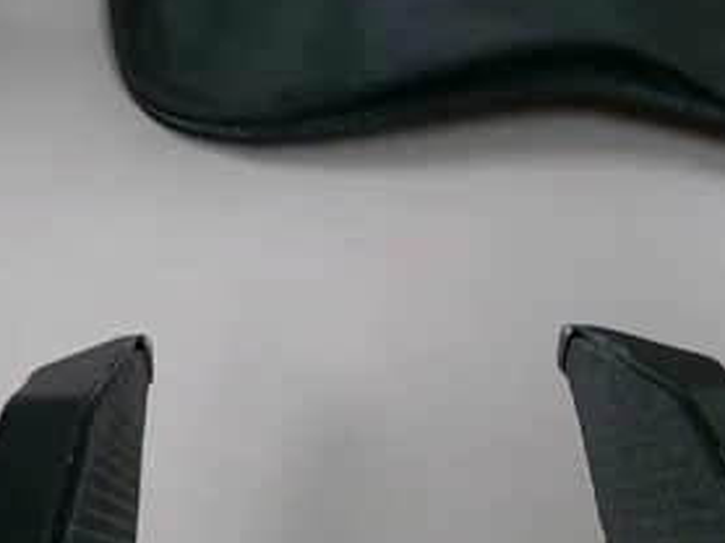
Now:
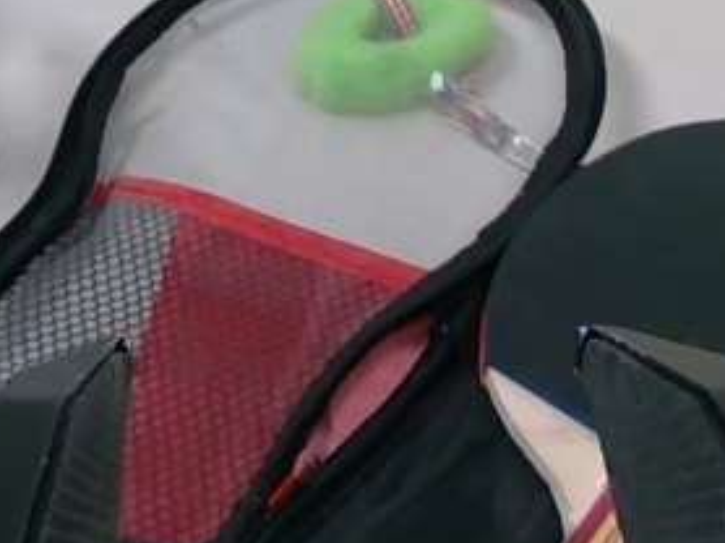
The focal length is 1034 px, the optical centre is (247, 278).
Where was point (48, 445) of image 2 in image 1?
on the gripper
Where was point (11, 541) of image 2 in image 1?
on the gripper
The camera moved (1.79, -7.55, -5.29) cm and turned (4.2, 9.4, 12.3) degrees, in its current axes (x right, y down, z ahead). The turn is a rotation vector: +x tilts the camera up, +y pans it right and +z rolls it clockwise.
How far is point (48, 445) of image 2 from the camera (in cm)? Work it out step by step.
Match in image 1: it moves with the camera, so can't triangulate
Estimated depth ≈ 7.6 cm
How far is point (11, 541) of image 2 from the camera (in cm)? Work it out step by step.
Match in image 1: it moves with the camera, so can't triangulate
Estimated depth ≈ 6.8 cm
